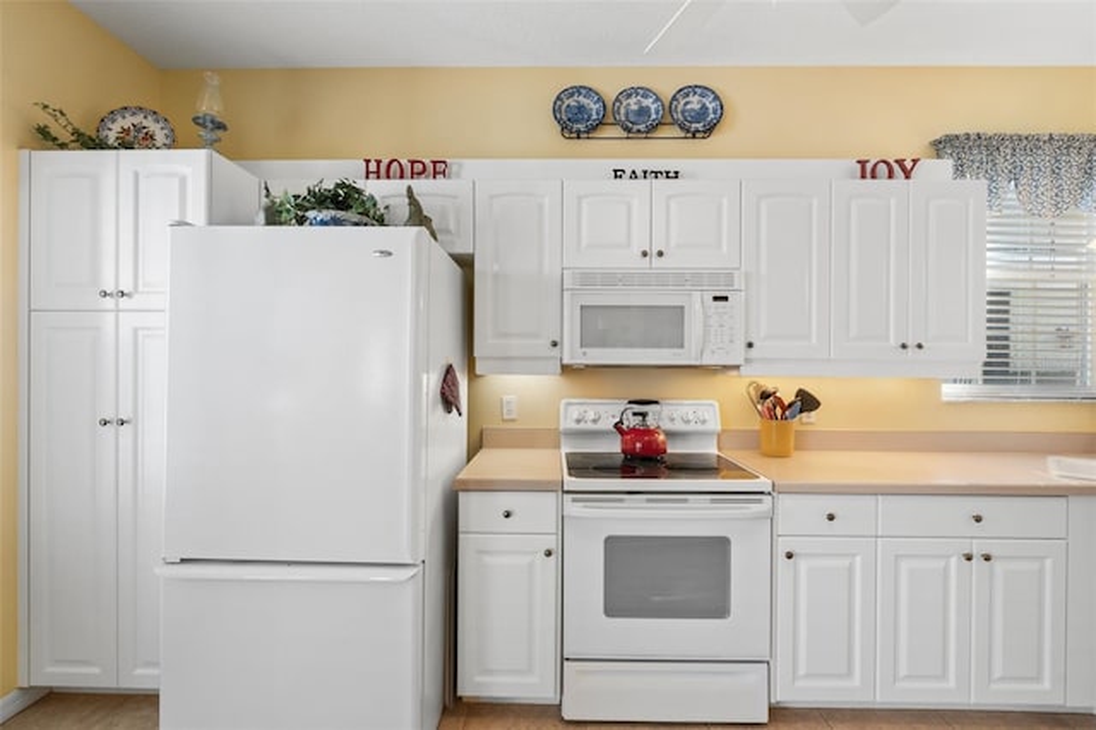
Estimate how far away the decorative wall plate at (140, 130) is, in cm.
252.7
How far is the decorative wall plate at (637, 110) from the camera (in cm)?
299.4
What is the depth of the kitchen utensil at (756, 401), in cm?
296.9
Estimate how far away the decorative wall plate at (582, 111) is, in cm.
299.0
